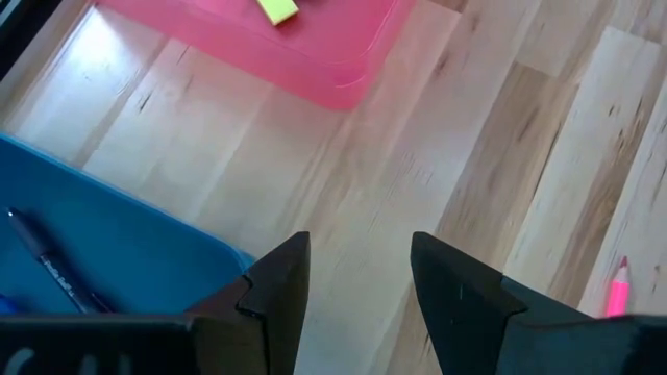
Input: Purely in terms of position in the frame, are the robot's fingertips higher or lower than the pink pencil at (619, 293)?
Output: higher
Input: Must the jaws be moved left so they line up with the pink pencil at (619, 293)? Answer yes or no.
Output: no
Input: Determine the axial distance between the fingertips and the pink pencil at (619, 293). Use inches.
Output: 2.3 inches
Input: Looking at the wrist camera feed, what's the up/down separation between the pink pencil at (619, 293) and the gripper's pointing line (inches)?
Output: down: 2.4 inches
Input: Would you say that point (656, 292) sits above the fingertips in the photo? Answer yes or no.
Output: no
